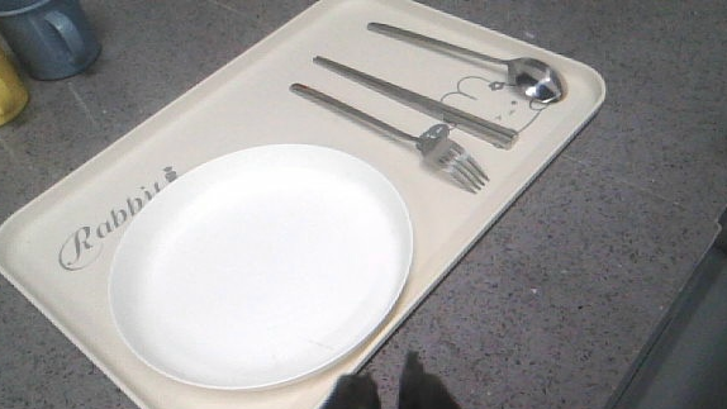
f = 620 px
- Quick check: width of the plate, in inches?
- 7.1 in
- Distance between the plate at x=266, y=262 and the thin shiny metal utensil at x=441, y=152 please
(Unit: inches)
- The distance is about 5.7 in.
